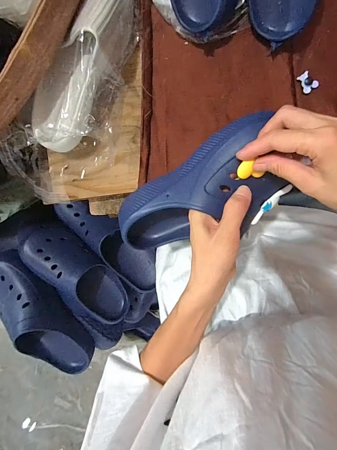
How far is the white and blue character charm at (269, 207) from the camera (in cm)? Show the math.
Endpoints: (250, 223), (291, 185)
Physical size ≈ 6.6 cm
Size in the image = √((291 - 250)² + (223 - 185)²) = 56 px
Focal length ≈ 260 px
Distance = focal length · physical size / size in the image = 260 · 6.6 / 56 = 30.6 cm
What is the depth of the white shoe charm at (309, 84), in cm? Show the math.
Endpoints: (304, 71), (316, 89)
Physical size ≈ 2.8 cm
Size in the image = √((316 - 304)² + (89 - 71)²) = 22 px
Distance = focal length · physical size / size in the image = 260 · 2.8 / 22 = 33.1 cm
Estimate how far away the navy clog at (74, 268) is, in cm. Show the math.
Endpoints: (33, 232), (123, 320)
Physical size ≈ 26.0 cm
Size in the image = √((123 - 33)² + (320 - 232)²) = 126 px
Distance = focal length · physical size / size in the image = 260 · 26.0 / 126 = 53.7 cm
